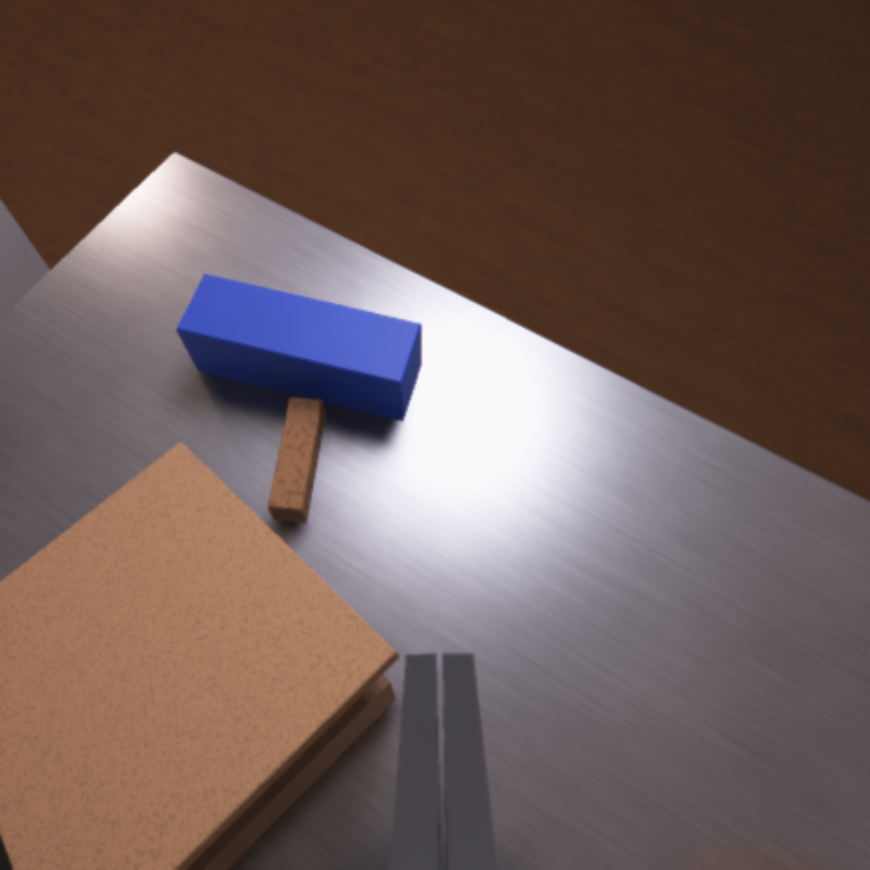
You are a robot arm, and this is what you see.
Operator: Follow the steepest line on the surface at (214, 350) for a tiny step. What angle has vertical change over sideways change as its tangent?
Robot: ~90°
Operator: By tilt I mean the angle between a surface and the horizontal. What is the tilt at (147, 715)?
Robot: ~23°
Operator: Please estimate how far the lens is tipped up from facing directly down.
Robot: ~26°
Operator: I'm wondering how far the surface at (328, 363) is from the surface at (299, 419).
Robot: ~1.2 inches
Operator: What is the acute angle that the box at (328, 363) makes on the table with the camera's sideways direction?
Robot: ~15°
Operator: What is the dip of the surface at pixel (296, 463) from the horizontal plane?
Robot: ~0°
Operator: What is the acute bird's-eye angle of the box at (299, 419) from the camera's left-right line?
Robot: ~85°
